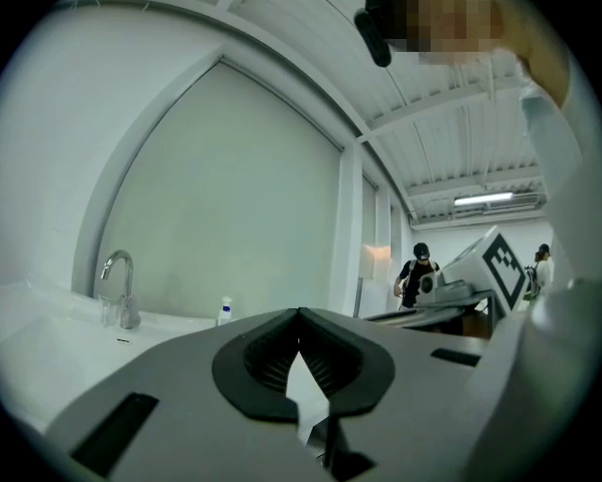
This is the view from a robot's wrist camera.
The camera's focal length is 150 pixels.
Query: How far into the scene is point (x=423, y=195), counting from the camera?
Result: approximately 2.33 meters
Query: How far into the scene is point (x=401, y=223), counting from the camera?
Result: approximately 2.56 meters
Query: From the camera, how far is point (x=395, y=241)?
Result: approximately 2.55 meters
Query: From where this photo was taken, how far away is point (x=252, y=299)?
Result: approximately 0.81 meters
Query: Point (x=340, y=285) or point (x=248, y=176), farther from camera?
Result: point (x=340, y=285)
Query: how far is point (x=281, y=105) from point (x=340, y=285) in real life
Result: approximately 1.69 meters
